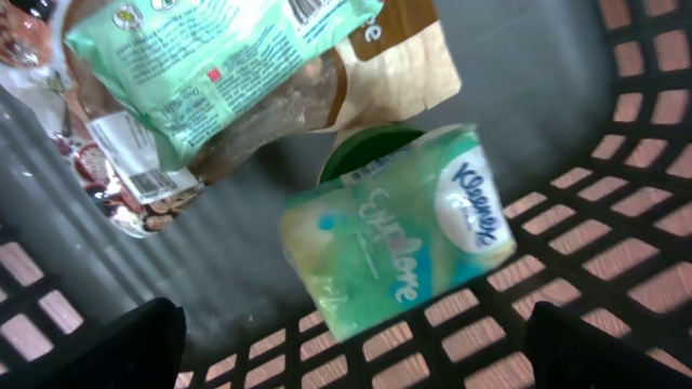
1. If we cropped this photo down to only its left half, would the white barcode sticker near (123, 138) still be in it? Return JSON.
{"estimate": "yes"}
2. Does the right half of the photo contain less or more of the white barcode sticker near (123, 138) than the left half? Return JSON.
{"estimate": "less"}
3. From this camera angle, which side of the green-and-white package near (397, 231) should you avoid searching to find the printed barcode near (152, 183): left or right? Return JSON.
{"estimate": "right"}
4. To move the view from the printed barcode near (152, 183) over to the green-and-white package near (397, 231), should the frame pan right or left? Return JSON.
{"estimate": "right"}
